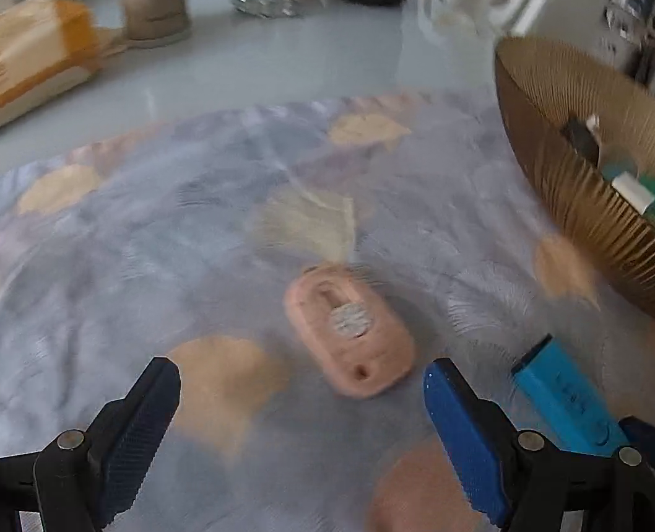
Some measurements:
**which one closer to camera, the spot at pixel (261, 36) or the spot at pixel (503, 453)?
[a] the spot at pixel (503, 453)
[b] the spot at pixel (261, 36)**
[a] the spot at pixel (503, 453)

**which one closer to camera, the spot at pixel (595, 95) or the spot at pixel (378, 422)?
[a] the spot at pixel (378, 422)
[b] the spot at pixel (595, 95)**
[a] the spot at pixel (378, 422)

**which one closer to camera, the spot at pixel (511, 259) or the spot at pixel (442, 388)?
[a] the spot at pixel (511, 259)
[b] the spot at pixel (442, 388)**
[b] the spot at pixel (442, 388)

